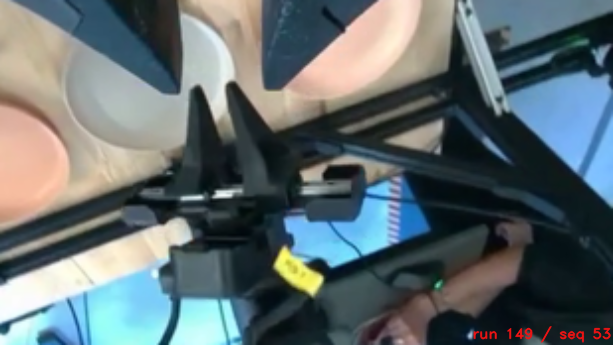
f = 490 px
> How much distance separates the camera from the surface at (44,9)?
6.5cm
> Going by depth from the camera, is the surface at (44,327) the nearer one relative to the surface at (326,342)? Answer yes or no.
No
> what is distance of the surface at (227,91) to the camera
32.4cm
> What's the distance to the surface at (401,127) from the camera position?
73.6cm
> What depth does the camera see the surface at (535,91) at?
227.6cm
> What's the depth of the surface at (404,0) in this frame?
58.7cm
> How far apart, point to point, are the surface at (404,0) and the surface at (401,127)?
20.5cm
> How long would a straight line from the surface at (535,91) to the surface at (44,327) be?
252.0cm
